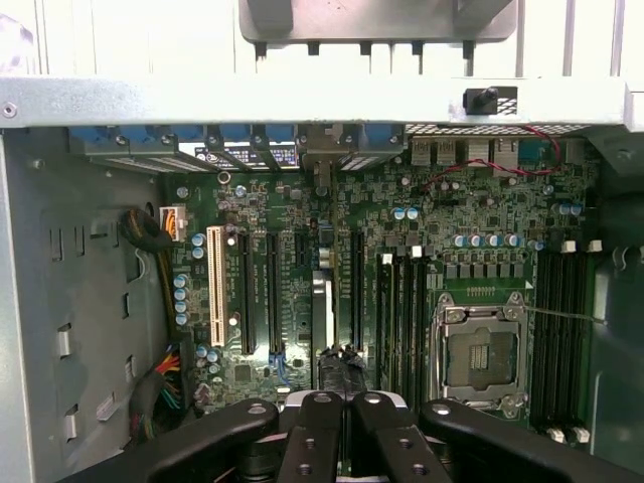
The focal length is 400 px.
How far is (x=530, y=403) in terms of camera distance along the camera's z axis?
311 millimetres

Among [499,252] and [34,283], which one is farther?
[499,252]

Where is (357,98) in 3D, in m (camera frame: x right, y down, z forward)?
(0.013, -0.052, 0.138)

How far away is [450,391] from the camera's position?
0.999ft

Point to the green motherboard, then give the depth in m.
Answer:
[443,215], 0.294 m

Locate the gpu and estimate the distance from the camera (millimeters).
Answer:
(322, 307), 229 millimeters

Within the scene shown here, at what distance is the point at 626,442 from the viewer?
28.0cm

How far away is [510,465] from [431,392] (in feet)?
0.79

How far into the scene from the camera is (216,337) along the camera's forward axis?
0.932 ft

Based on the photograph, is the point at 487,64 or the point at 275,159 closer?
the point at 275,159

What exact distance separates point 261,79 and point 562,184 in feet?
0.85

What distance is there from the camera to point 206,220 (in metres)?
0.29

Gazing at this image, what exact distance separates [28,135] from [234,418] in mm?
138

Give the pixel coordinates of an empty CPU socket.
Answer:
[482, 352]

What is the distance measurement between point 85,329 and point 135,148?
0.09 metres

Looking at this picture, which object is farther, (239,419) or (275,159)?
(275,159)

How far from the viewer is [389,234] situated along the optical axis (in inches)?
11.57

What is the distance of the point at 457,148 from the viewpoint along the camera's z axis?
272 mm

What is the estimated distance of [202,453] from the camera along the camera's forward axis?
0.263 feet

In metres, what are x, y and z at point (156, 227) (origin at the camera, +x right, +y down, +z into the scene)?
(-0.104, -0.012, 0.250)
